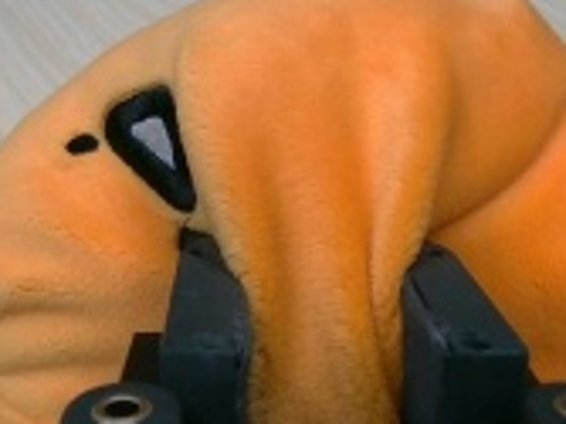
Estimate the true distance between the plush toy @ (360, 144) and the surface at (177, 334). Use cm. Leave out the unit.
3.5
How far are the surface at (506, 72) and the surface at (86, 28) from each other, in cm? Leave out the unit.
29.7
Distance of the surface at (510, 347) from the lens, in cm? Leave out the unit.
7.4
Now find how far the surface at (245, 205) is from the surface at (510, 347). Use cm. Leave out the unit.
3.4
